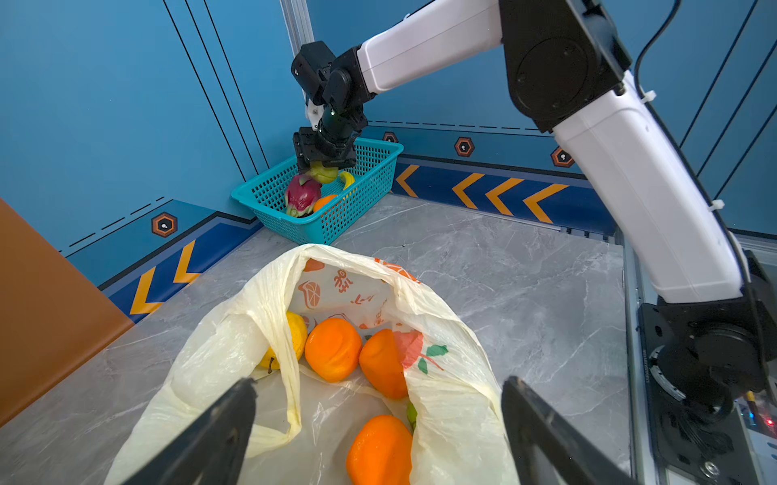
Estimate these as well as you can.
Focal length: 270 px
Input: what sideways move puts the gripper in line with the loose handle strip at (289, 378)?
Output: Left 3in.
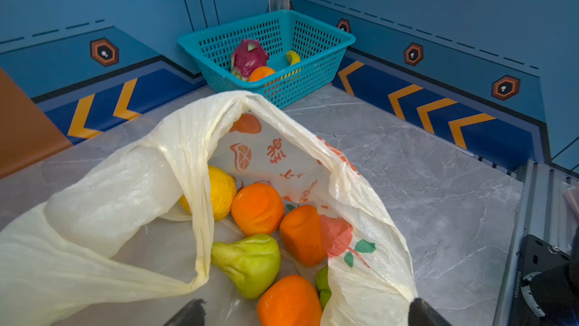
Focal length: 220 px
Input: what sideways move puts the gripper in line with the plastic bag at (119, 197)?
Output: Left 5in.
